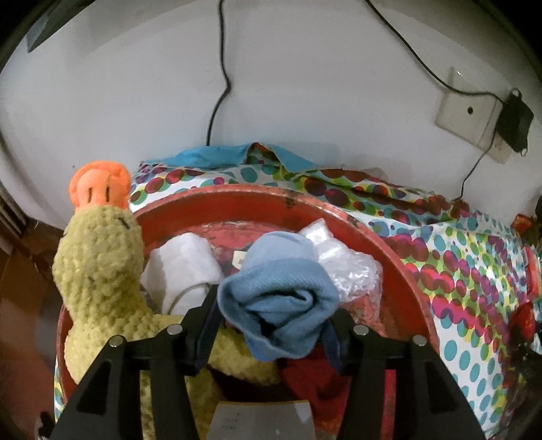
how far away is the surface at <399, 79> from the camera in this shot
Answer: Close to 14.3 centimetres.
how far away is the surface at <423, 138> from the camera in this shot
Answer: Close to 19.0 centimetres.
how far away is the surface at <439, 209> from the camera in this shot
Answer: Close to 21.7 centimetres.
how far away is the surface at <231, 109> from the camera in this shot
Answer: Close to 22.4 centimetres.
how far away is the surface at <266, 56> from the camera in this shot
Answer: Close to 16.2 centimetres.
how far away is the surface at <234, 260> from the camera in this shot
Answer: Close to 14.9 centimetres.
